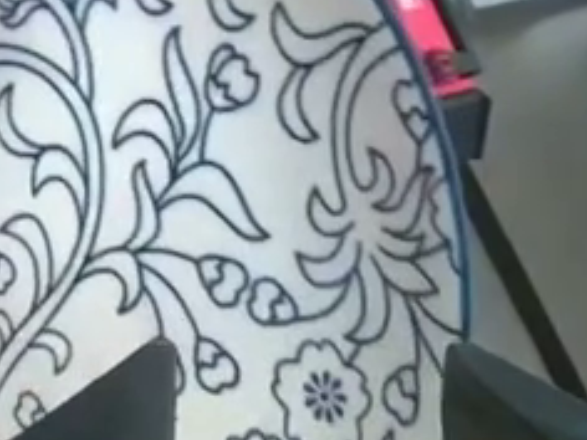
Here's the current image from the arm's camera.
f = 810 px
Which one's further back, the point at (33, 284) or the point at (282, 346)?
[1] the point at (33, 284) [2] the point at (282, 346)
1
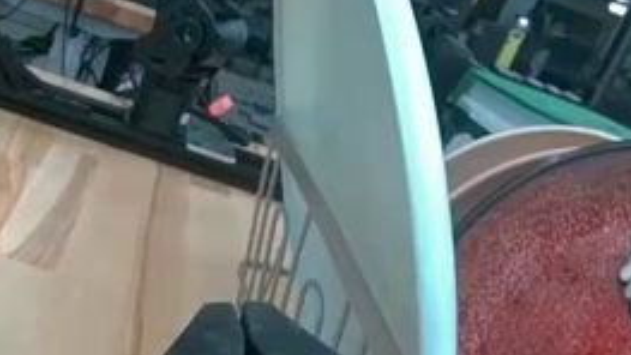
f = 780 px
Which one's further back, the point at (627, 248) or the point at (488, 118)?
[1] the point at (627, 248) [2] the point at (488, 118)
2
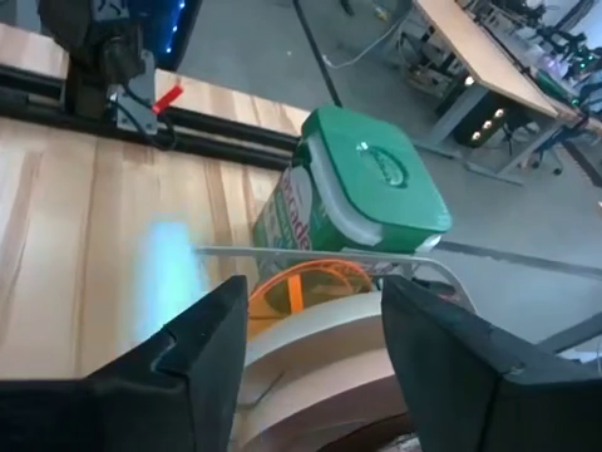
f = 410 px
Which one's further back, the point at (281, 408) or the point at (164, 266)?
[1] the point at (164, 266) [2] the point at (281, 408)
1
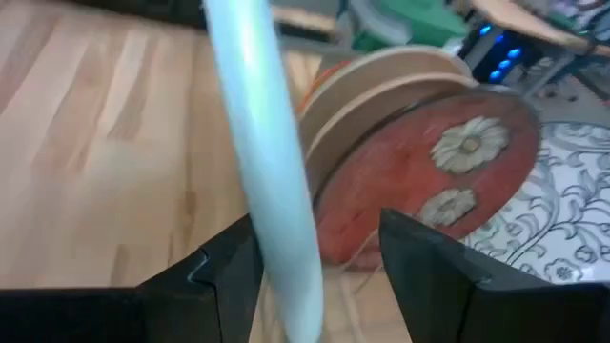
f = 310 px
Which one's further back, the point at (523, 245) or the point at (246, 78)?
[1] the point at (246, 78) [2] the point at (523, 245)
2
